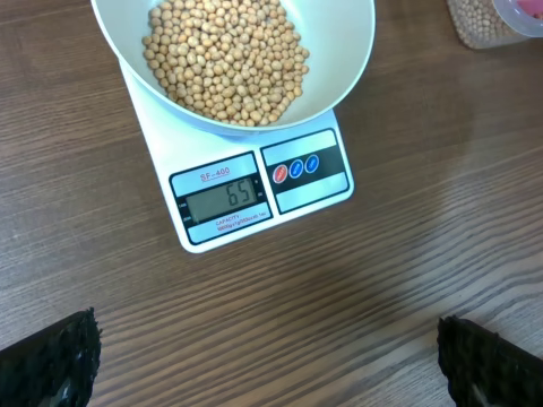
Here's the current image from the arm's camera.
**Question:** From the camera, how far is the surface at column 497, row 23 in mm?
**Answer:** 333 mm

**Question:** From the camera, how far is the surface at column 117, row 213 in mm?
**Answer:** 277 mm

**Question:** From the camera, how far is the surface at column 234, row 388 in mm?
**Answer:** 287 mm

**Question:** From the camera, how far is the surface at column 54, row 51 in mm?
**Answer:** 276 mm

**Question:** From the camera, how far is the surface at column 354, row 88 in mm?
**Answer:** 342 mm

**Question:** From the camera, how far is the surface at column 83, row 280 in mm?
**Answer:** 266 mm

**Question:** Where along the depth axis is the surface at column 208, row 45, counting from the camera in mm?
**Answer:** 257 mm

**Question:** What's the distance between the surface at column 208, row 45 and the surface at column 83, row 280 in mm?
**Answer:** 190 mm

